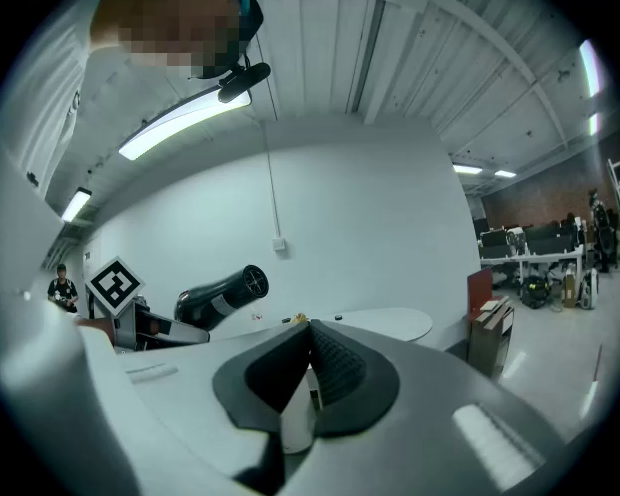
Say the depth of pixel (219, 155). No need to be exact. 122 centimeters
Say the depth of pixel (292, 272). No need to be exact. 109 centimeters
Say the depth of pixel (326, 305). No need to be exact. 106 centimeters
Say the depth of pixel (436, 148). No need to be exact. 117 centimeters
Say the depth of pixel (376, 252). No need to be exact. 109 centimeters
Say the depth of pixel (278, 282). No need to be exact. 109 centimeters
